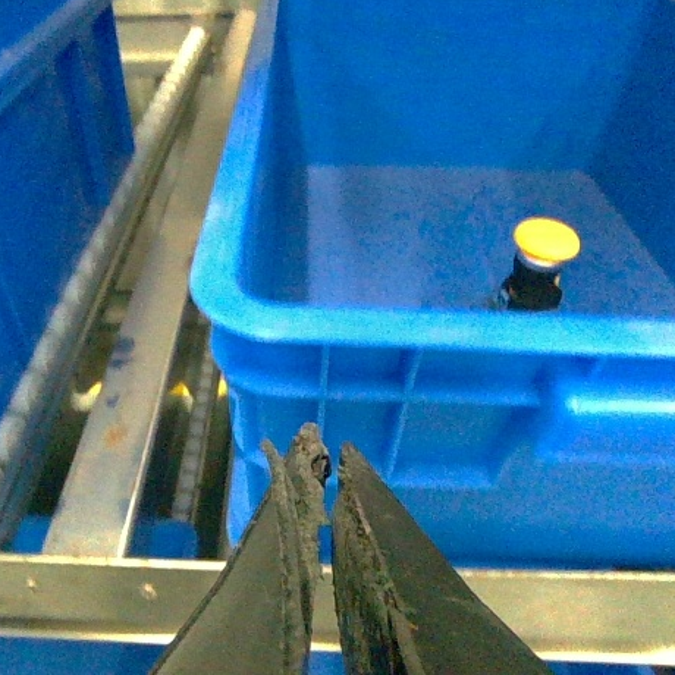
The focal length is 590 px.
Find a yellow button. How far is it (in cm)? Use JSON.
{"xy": [545, 241], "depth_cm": 36.8}
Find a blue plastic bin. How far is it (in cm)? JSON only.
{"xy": [531, 436], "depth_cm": 19.2}
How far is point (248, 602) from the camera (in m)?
0.064
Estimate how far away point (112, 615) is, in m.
0.304
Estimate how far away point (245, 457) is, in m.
0.233
